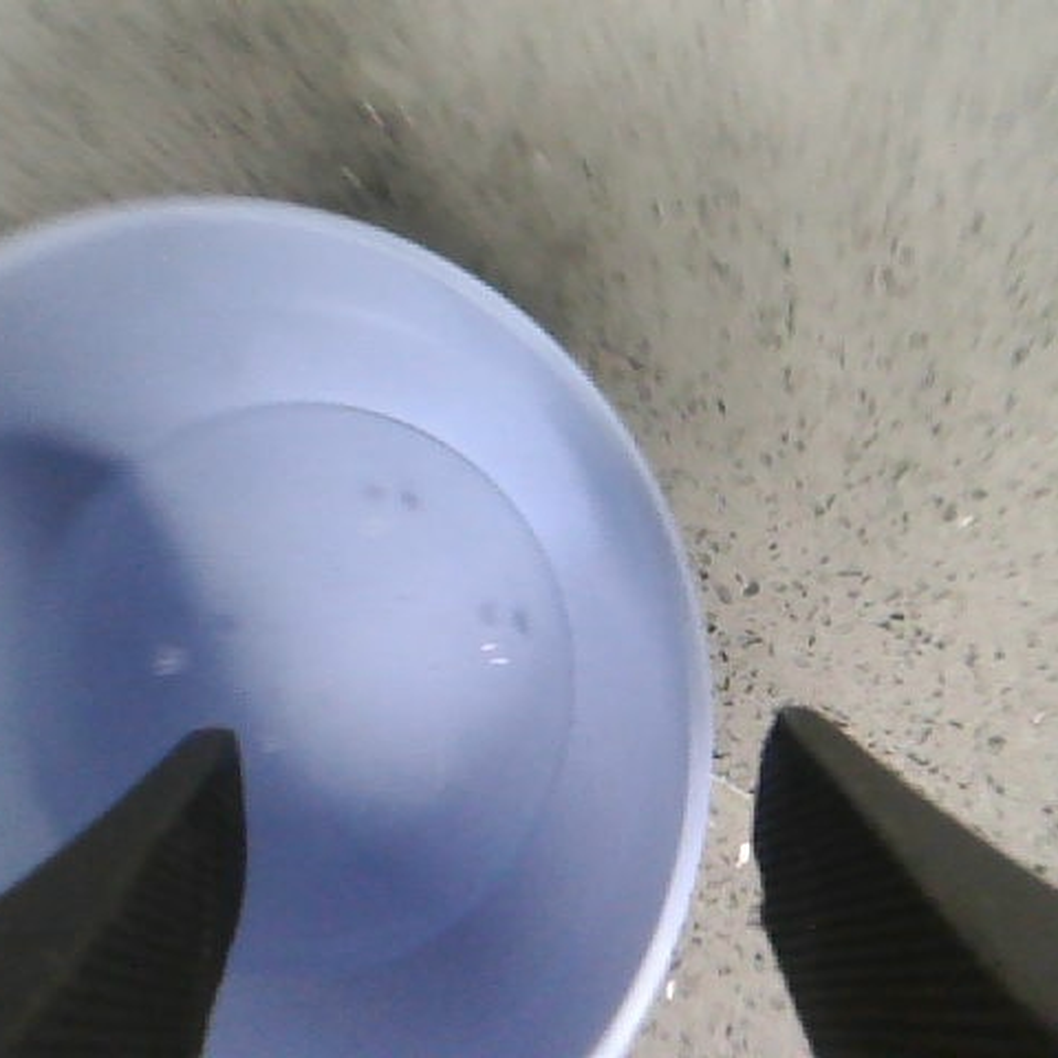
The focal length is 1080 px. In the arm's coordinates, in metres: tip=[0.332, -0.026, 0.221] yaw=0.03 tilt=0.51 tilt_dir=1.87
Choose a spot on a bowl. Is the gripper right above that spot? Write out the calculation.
Bowl: pixel (177, 468)
Where the gripper would land: (570, 739)
Error right in the picture ≈ -0.078 m
Error up in the picture ≈ 0.053 m
Picture right, in the arm's axes = (cos(yaw), sin(yaw)) = (cos(0.03), sin(0.03)) = (1.000, 0.030)
Picture up, in the arm's axes = (-sin(yaw), cos(yaw)) = (-0.030, 1.000)
Move = error right · picture right + error up · picture up = -0.078 · (1.000, 0.030) + 0.053 · (-0.030, 1.000) = (-0.080, 0.051) m
New position = tip + move = (0.332, -0.026) + (-0.080, 0.051) = (0.252, 0.025) m
Distance to move = √((-0.080)² + 0.051²) = 0.095 m
Lined up (within 0.02 m)? 0.095 ≥ 0.02, so no
